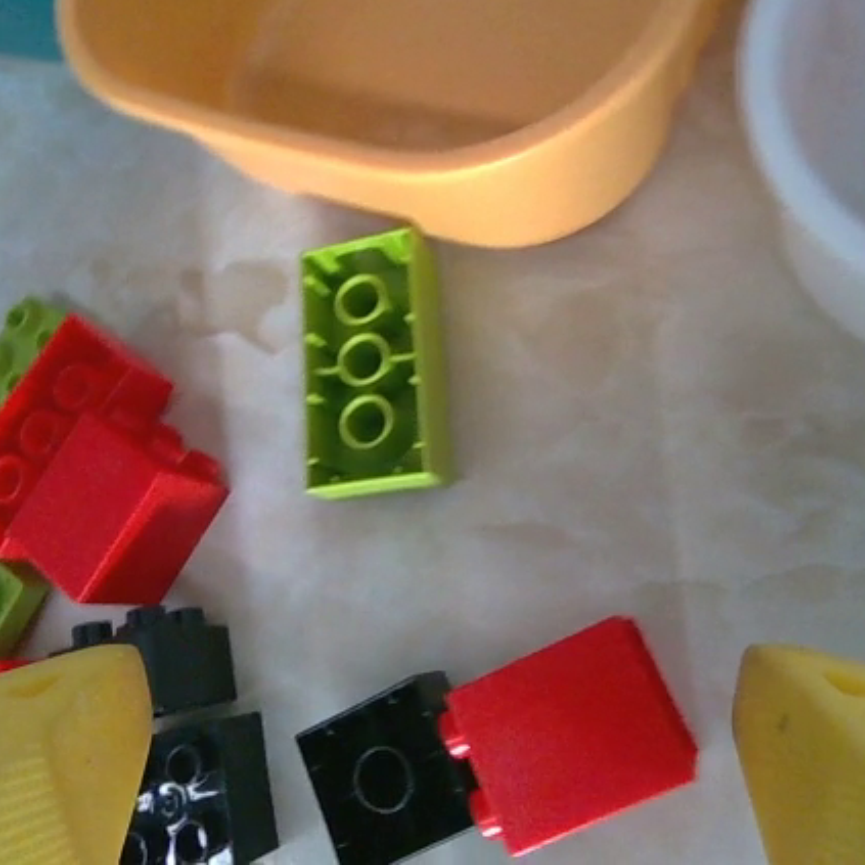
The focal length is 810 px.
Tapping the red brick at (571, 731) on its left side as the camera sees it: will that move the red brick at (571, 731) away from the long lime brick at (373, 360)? yes
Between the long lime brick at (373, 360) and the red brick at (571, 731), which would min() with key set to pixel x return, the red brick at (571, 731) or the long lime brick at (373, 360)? the long lime brick
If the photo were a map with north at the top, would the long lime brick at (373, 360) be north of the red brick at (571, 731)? yes
